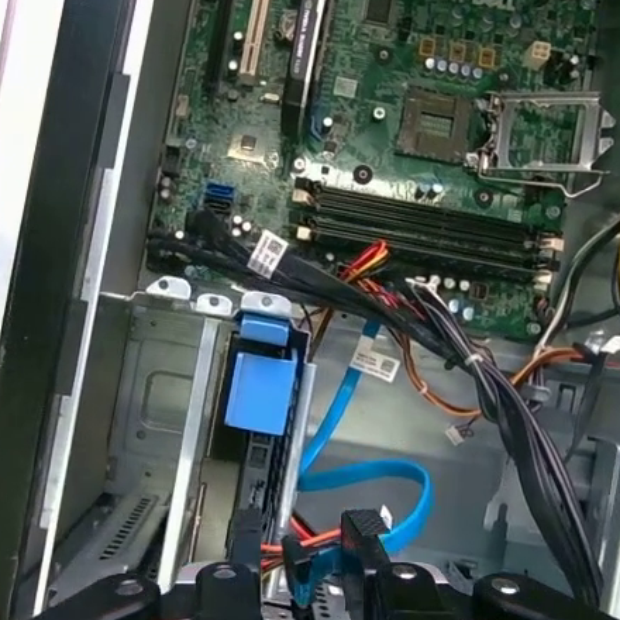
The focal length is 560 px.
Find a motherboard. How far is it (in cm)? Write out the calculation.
Location: (345, 106)
Edges: (179, 79), (589, 165)
Span in the image = √((589 − 179)² + (165 − 79)²) = 419 px
True span ≈ 24.4 cm
Distance from the camera = focal length × true span ÷ span in the image = 560 × 24.4 ÷ 419 = 32.6 cm
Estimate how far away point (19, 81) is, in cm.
35.4
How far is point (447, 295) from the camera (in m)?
0.334
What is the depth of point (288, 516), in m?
0.205
